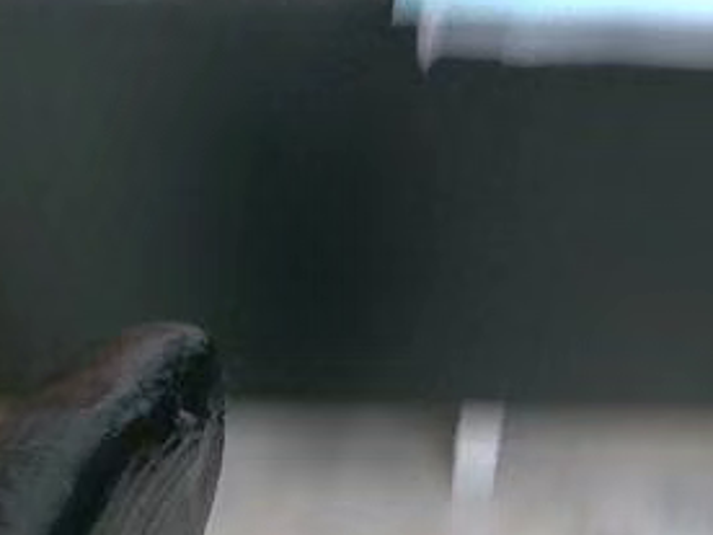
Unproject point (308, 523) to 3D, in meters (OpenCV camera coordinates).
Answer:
(-0.042, 0.223, 0.914)

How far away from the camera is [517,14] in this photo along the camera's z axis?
520mm

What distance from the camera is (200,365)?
9.3cm

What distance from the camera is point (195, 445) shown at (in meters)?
0.091

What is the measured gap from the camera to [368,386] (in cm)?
75.0

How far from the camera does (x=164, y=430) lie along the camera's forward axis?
81 millimetres

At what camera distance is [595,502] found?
91.5 centimetres

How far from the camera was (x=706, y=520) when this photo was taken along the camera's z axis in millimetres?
898

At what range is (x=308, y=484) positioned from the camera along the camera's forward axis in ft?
3.084

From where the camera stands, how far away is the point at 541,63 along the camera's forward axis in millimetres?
537
